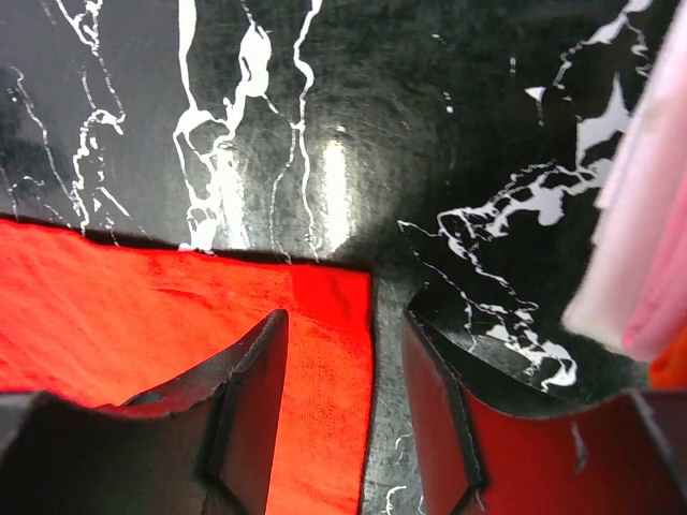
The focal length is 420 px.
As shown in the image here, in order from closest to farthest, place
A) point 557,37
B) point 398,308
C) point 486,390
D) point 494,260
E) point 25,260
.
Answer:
point 486,390
point 557,37
point 494,260
point 398,308
point 25,260

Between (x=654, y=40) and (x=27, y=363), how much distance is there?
0.36 m

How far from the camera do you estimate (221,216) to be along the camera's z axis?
0.17 meters

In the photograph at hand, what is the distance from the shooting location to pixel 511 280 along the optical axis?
13.1 centimetres

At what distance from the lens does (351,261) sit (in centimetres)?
15.1

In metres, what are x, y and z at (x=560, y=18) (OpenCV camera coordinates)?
(0.051, -0.059, 0.100)

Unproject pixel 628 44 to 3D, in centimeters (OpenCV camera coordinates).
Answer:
(6.6, -5.1, 9.7)

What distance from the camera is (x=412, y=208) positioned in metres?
0.13

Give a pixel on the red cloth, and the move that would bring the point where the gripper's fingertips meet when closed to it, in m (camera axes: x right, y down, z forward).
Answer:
[161, 300], offset (-0.088, -0.001, 0.052)

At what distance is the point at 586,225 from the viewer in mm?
117

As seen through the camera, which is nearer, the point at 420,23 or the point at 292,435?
the point at 420,23

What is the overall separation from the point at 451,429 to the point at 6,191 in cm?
24.6

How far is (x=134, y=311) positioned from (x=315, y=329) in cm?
10.4

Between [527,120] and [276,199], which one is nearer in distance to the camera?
[527,120]

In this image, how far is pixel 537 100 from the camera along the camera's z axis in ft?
0.36

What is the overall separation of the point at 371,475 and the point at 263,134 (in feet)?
0.52

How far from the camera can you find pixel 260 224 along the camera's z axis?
0.16m

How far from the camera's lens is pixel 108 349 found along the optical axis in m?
0.24
